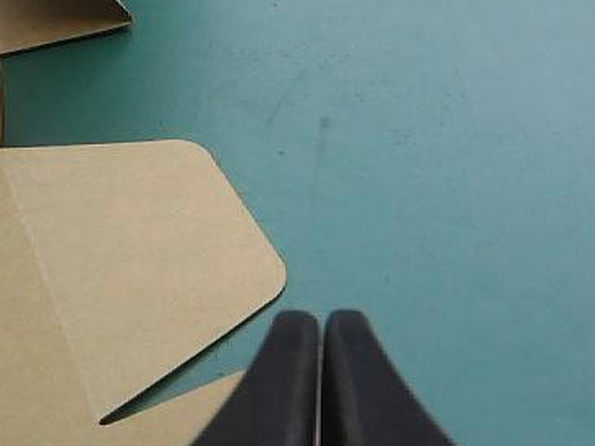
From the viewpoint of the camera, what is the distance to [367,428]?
87mm

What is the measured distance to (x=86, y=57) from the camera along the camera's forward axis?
493 millimetres

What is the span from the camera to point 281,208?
1.298 feet

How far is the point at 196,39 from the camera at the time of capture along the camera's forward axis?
0.51 m

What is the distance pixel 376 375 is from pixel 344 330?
1.3 cm

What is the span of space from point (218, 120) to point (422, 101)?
122mm

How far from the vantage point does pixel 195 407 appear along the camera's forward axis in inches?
12.24

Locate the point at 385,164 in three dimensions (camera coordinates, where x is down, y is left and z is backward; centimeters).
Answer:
(-3.1, -4.7, -42.4)

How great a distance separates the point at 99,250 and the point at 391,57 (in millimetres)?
234

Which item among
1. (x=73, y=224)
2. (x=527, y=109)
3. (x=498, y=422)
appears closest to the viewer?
(x=498, y=422)

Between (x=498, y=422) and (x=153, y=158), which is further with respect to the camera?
(x=153, y=158)

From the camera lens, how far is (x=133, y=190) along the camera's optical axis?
402 mm

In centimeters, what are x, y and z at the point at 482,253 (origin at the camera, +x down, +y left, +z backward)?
(1.4, -8.7, -37.7)

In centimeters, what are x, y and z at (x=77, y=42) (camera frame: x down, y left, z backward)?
(-11.5, 14.0, -50.6)

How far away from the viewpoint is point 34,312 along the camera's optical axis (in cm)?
34.3

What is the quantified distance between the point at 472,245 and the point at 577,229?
0.06 m

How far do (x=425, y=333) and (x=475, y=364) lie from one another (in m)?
0.02

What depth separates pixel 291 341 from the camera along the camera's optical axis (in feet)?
0.35

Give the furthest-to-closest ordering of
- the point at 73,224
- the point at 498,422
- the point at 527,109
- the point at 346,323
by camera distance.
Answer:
the point at 527,109, the point at 73,224, the point at 498,422, the point at 346,323

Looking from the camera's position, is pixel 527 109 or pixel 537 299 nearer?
pixel 537 299

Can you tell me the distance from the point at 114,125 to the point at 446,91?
0.20m

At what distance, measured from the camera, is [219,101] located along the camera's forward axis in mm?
463

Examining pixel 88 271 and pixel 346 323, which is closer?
pixel 346 323
